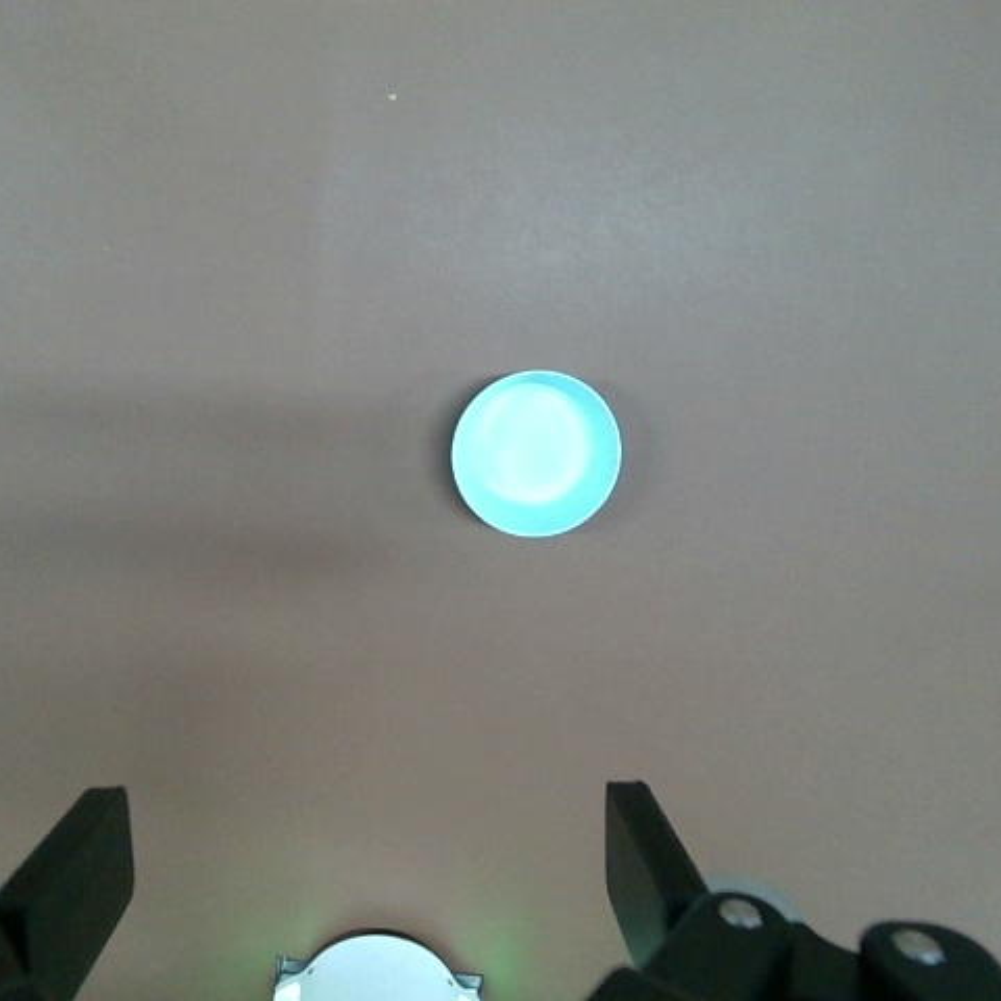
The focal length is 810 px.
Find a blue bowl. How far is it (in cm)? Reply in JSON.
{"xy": [536, 455], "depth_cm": 60.7}
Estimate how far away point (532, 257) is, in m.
0.579
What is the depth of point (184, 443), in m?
0.617
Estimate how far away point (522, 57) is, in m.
0.547
